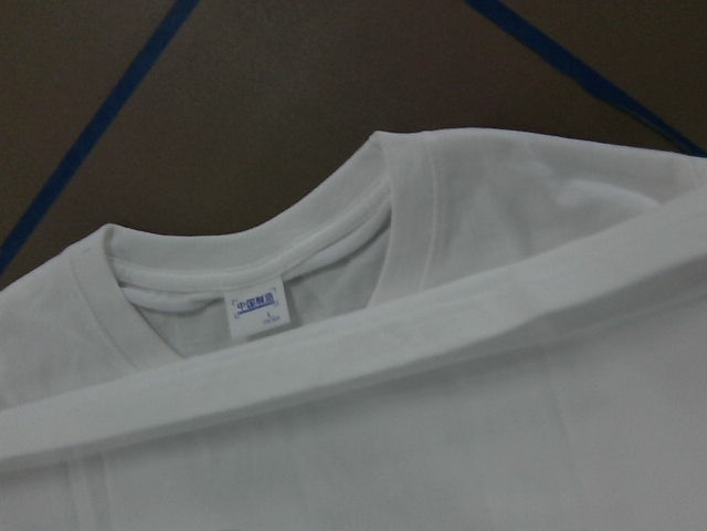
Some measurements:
Question: depth from camera for the spot at pixel <358, 458>
Answer in centimeters. Round it.
Answer: 24

Question: how far away is the spot at pixel <128, 55> from the camera in this shot
Answer in centimeters. Round it.
Answer: 27

Question: Let me check the distance from the spot at pixel <482, 492> to the spot at pixel <128, 55>. Answer in centimeters. Round it.
Answer: 28

Question: Measure how far the spot at pixel <358, 458> and the spot at pixel <183, 293> are from each other. Answer in centimeters. Round it.
Answer: 12

Question: Say which is more distant from the camera: the spot at pixel <482, 492> or the spot at pixel <18, 122>.
Answer: spot at pixel <18, 122>

